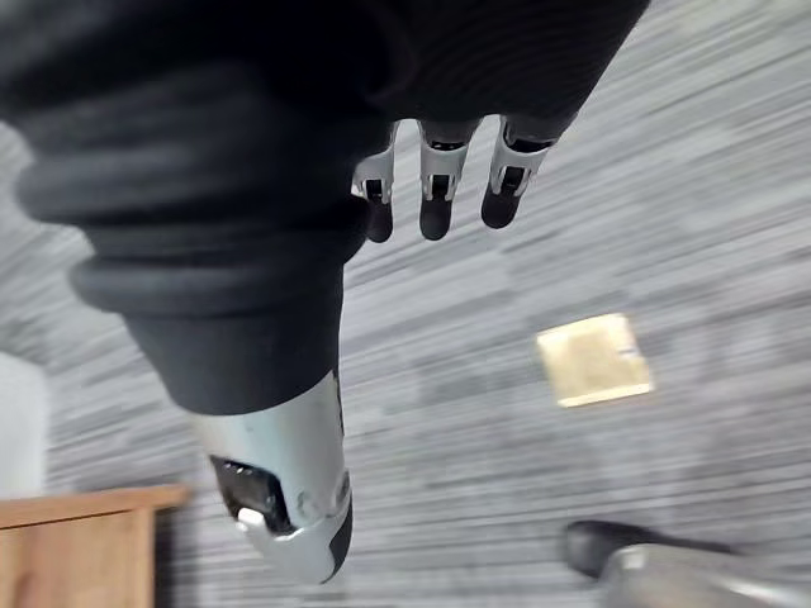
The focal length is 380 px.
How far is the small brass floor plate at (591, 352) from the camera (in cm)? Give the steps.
Actual size ≈ 11.3 cm
Edges: (583, 321), (604, 401)
Size in pixels = sqrt((604 - 583)^2 + (401 - 321)^2) = 83 px
Depth = focal length * actual size / size in pixels = 380 * 11.3 / 83 = 51.7 cm
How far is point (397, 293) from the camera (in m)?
0.70
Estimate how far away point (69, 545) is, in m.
0.57
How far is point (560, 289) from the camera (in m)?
0.57
